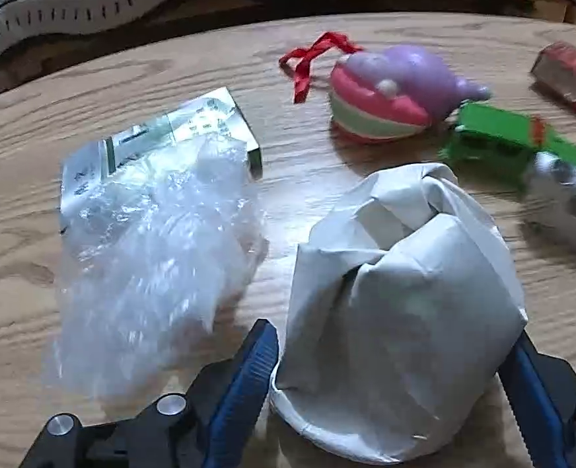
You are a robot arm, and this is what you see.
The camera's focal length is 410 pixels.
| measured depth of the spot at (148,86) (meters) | 0.26 |
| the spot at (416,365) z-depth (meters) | 0.09 |
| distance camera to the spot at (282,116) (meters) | 0.22 |
